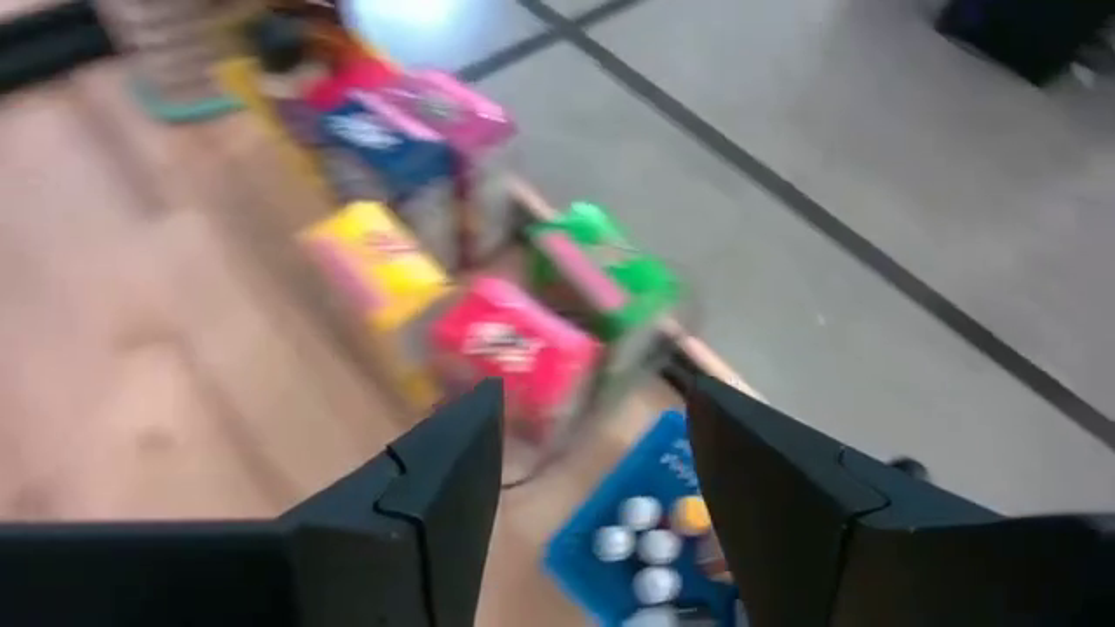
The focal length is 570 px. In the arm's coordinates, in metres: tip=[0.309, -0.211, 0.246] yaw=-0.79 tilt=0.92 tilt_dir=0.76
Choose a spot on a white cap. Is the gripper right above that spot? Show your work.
White cap: at (655, 584)
Spot straight below the gripper: (562, 572)
Offset right in the image ≈ 0.050 m
Offset up in the image ≈ -0.005 m
Image right, in the arm's axes = (cos(yaw), sin(yaw)) = (cos(-0.79), sin(-0.79)) = (0.704, -0.710)
Image up, in the arm's axes = (-sin(yaw), cos(yaw)) = (0.710, 0.704)
Move = offset right * image right + offset up * image up = 0.050 * (0.704, -0.710) + (-0.005) * (0.710, 0.704) = (0.032, -0.039) m
Target = tip + move = (0.309, -0.211) + (0.032, -0.039) = (0.341, -0.250) m
Length of the move = sqrt(0.032^2 + (-0.039)^2) = 0.050 m
Lined up (within 0.02 m)? 0.050 >= 0.02, so no
